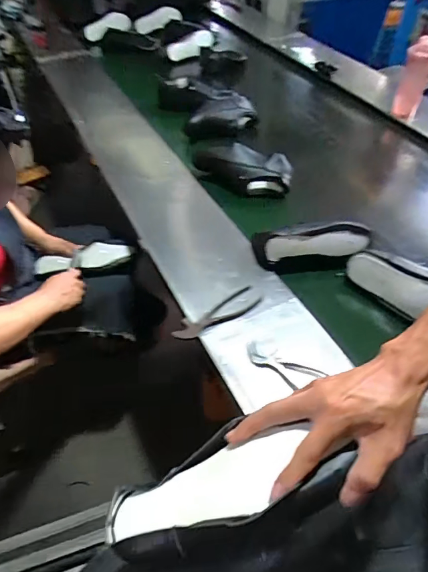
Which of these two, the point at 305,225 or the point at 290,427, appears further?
the point at 305,225

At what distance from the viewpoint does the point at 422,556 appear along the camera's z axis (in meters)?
0.444

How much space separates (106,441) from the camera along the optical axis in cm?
136.0

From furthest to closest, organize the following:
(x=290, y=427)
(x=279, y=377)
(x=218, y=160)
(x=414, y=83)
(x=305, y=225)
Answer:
(x=414, y=83)
(x=218, y=160)
(x=305, y=225)
(x=279, y=377)
(x=290, y=427)

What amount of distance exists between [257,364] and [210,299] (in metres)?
0.184

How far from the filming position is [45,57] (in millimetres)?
1911

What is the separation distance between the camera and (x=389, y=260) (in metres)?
0.897

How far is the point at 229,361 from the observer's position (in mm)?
777

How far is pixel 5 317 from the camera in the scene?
816 mm

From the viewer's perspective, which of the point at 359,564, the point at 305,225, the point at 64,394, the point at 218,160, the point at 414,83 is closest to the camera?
the point at 359,564

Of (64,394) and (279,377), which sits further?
(64,394)

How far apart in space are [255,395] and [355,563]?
315 mm

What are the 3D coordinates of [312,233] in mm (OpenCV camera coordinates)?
(219, -117, 930)

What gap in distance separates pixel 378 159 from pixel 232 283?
975 millimetres

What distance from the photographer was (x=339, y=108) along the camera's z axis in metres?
1.726

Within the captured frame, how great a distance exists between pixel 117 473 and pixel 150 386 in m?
0.287

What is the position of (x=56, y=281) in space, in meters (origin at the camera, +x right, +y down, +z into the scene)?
(-0.366, -0.010, 0.972)

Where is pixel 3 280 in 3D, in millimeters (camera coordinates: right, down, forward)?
(-510, -14, 1013)

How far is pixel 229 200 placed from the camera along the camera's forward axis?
119.5cm

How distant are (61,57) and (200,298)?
4.927 ft

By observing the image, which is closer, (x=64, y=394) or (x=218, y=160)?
(x=218, y=160)

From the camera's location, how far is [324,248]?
953mm

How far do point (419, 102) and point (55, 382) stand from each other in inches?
62.07
